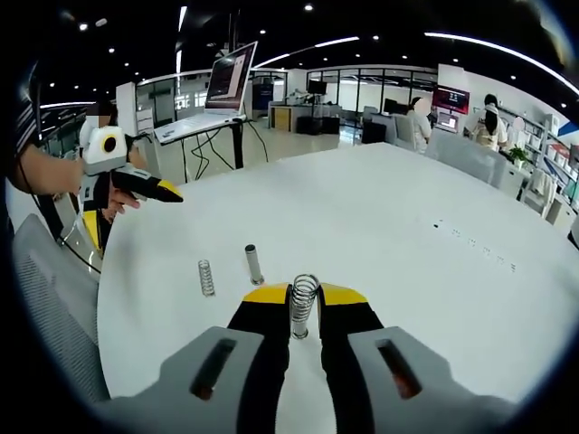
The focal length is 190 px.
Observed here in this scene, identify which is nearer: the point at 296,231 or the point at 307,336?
the point at 307,336

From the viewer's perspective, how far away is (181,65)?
3.508 metres

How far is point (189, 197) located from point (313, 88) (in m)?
4.962

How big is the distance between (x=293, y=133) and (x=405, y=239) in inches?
187.81

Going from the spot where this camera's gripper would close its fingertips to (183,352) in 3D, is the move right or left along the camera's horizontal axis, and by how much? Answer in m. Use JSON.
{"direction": "left", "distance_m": 0.043}

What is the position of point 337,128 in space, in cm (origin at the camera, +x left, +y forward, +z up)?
(-109.3, 487.0, 217.3)

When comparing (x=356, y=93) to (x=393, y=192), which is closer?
(x=393, y=192)

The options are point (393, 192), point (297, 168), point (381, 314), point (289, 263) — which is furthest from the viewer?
point (297, 168)

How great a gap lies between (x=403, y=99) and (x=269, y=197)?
561.6 centimetres

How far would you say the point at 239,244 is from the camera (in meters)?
0.290

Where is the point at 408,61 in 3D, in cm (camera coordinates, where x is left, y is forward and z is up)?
(-294.1, 331.2, 392.0)

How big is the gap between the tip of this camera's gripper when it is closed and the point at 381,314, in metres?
0.125

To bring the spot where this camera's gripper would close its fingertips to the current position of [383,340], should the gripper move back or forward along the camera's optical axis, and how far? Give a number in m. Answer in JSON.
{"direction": "back", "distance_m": 0.074}

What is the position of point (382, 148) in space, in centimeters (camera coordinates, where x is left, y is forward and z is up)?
(-43.5, 89.2, 30.7)

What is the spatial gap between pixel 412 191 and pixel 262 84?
5754mm

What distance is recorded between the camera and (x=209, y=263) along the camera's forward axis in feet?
0.814

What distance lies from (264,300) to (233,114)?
0.578 m

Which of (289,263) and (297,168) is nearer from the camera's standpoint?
(289,263)

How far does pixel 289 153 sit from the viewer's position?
312.1 centimetres

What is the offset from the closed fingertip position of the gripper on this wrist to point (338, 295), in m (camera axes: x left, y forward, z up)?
(-0.018, -0.029, 0.014)

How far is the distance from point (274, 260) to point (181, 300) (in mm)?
142

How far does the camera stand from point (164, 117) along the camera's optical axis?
398.3 cm

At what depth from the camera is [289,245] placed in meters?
0.294

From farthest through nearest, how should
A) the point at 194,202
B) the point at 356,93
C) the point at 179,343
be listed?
1. the point at 356,93
2. the point at 194,202
3. the point at 179,343

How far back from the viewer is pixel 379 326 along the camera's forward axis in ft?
0.202

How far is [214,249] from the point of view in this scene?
27.6cm

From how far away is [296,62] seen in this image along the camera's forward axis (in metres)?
4.884
